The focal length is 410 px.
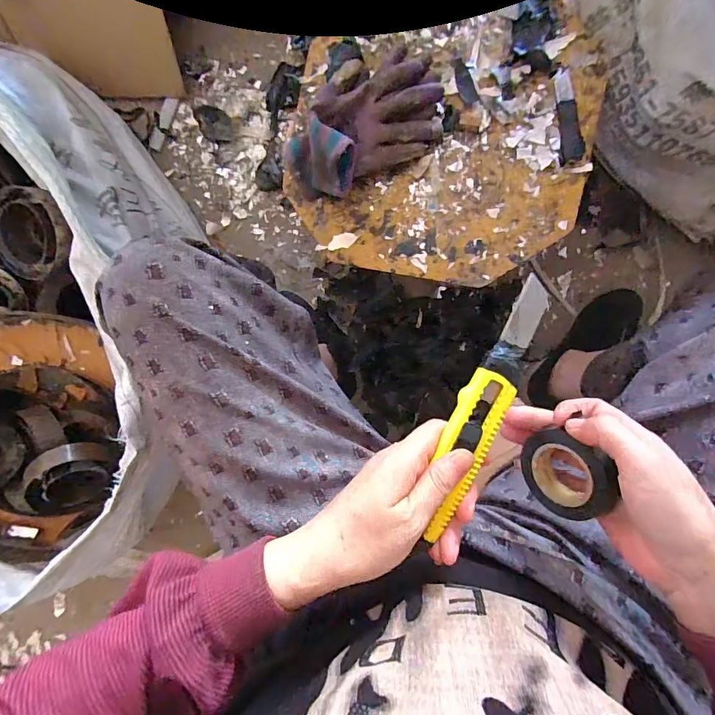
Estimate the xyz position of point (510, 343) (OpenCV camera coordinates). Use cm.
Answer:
(9.6, -0.9, 26.1)

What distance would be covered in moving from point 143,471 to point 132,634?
33.3 centimetres

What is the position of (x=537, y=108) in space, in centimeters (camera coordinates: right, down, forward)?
(21.2, -29.3, 48.6)

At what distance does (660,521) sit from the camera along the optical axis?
227 millimetres

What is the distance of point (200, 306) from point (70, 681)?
10.20 inches

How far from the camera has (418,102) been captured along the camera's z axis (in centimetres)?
46.8

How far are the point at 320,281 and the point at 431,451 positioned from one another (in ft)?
1.977

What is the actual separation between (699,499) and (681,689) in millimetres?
191

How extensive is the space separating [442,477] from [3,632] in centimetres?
128.6

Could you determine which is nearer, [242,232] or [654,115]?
[654,115]

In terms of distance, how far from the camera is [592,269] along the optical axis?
0.727 meters

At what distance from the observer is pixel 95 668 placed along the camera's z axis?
0.717ft

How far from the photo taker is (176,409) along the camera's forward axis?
14.07 inches

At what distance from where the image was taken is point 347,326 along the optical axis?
797 millimetres

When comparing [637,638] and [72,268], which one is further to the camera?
[72,268]

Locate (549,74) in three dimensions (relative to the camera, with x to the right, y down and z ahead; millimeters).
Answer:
(224, -330, 481)

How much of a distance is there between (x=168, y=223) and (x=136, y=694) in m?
0.706

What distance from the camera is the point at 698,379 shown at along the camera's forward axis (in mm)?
346

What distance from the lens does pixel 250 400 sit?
372 mm

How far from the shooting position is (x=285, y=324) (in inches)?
17.60

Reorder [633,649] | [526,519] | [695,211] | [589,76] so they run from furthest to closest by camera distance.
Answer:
[695,211], [589,76], [526,519], [633,649]

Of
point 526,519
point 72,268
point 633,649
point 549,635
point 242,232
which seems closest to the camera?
point 549,635

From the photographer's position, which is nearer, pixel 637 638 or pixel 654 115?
pixel 637 638
